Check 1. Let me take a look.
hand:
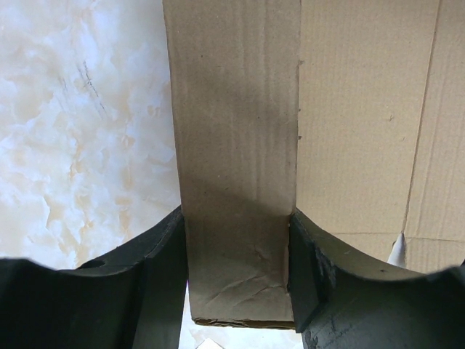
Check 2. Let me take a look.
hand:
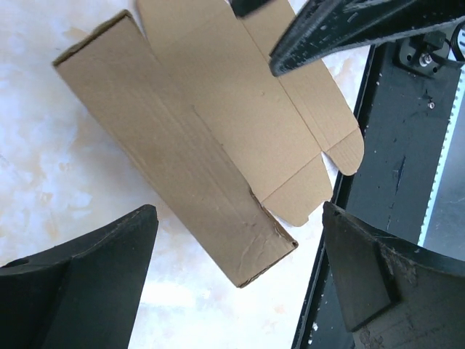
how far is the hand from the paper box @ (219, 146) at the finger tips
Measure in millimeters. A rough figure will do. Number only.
46
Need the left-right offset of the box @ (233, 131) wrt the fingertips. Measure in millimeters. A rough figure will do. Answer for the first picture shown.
2 left
